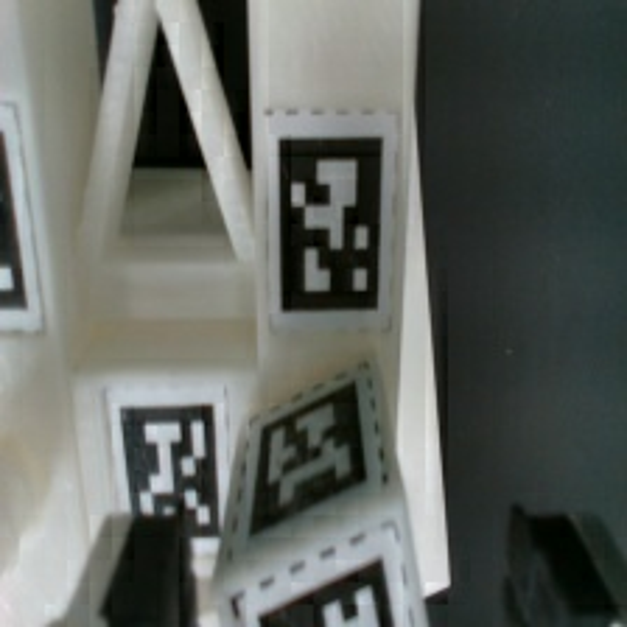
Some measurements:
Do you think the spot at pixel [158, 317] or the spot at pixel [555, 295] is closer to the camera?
the spot at pixel [158, 317]

